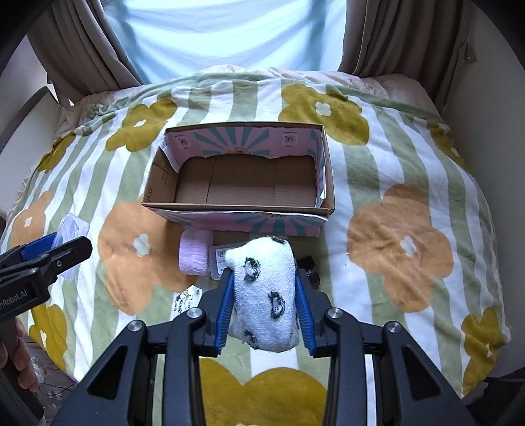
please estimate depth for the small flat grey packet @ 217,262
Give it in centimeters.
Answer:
Estimated at 32.3cm.
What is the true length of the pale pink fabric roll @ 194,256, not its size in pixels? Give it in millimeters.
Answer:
Around 81mm long.
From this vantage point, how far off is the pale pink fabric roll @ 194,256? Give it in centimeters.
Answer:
31.8cm from the camera.
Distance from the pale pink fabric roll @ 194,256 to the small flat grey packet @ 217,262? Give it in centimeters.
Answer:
roughly 4.0cm
